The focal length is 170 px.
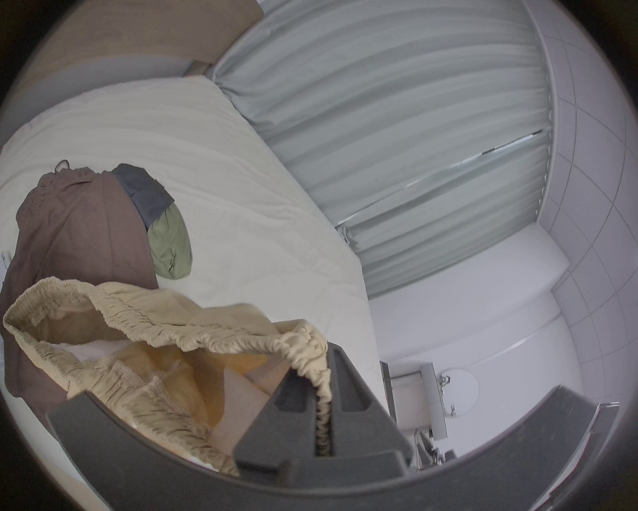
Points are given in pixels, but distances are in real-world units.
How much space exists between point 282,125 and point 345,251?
1.06 meters

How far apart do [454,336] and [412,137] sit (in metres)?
2.26

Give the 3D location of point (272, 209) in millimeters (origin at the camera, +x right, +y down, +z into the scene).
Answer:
(-198, -199, 713)

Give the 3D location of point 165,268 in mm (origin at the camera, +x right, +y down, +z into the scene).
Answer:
(-291, 24, 261)

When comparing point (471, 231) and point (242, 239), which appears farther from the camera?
point (471, 231)

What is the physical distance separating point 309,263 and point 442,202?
126.6 centimetres

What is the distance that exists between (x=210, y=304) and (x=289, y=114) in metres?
1.06

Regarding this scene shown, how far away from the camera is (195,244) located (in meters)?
0.35

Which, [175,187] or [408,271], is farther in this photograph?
[408,271]

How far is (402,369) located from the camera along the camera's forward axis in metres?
1.98

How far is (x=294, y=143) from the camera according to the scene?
97.9 centimetres

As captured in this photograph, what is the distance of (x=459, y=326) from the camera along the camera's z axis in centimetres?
169.7

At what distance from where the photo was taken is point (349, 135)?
0.94 m

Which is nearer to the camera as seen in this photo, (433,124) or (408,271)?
(433,124)

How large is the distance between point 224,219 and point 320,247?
0.62 m

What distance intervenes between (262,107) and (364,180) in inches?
32.56

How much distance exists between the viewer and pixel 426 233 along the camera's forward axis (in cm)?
154.6

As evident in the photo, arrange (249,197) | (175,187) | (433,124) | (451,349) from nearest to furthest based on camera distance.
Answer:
(175,187) < (249,197) < (433,124) < (451,349)

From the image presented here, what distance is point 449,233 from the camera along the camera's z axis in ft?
4.96

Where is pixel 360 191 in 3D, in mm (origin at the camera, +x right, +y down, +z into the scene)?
(312, -492, 1241)

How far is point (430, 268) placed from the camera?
1910 millimetres

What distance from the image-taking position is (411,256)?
68.60 inches

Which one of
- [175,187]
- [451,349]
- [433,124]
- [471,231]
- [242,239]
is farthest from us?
[451,349]
